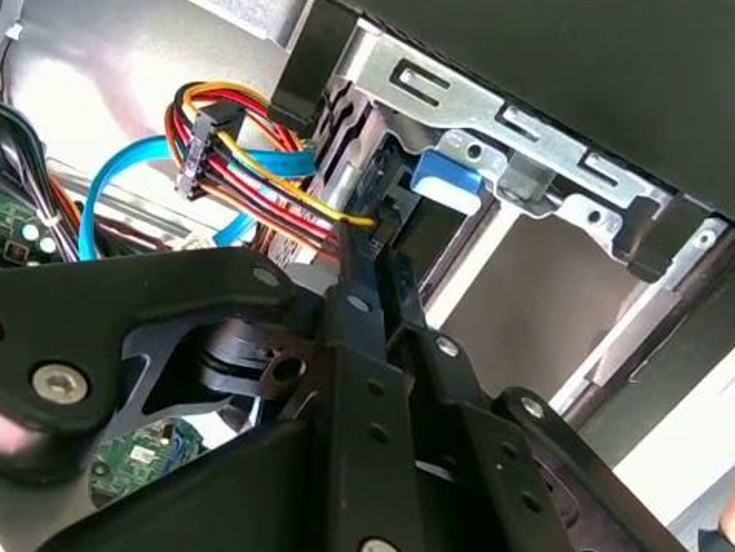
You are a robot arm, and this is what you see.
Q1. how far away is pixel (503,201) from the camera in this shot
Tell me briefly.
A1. Roughly 6.1 inches.

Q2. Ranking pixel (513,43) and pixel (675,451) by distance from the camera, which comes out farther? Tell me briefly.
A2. Probably pixel (675,451).

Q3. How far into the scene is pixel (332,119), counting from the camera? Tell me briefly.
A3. Its depth is about 8.5 inches.

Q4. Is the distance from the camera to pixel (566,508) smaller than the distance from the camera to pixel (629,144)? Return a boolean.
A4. true

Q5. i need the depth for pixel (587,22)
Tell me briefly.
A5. Roughly 4.8 inches from the viewpoint.

